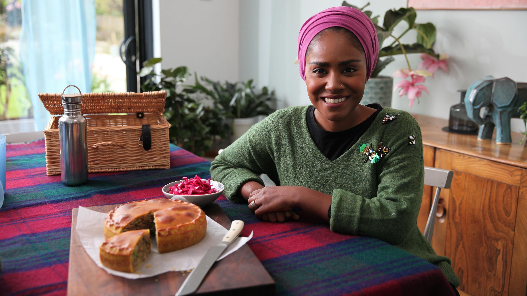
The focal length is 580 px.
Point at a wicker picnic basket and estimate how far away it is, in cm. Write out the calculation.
Pixel: (113, 131)
Edge pixels: (43, 130), (168, 131)
Apparent size = sqrt((168 - 43)**2 + (131 - 130)**2) = 125 px
True size ~ 39.4 cm
Depth = focal length * true size / apparent size = 580 * 39.4 / 125 = 182.8 cm
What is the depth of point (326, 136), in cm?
155.9
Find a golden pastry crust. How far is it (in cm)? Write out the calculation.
Pixel: (165, 220)
Edge pixels: (106, 217), (206, 226)
Apparent size = sqrt((206 - 106)**2 + (226 - 217)**2) = 100 px
True size ~ 21.4 cm
Depth = focal length * true size / apparent size = 580 * 21.4 / 100 = 124.1 cm
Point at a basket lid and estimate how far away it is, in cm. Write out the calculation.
Pixel: (110, 102)
Edge pixels: (42, 103), (164, 102)
Apparent size = sqrt((164 - 42)**2 + (103 - 102)**2) = 122 px
True size ~ 39.2 cm
Depth = focal length * true size / apparent size = 580 * 39.2 / 122 = 186.4 cm
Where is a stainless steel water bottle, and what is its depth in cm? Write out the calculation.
Pixel: (73, 141)
Edge pixels: (71, 85), (74, 185)
Apparent size = sqrt((74 - 71)**2 + (185 - 85)**2) = 100 px
True size ~ 27.4 cm
Depth = focal length * true size / apparent size = 580 * 27.4 / 100 = 158.9 cm
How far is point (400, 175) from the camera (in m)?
1.402
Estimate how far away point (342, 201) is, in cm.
133.7
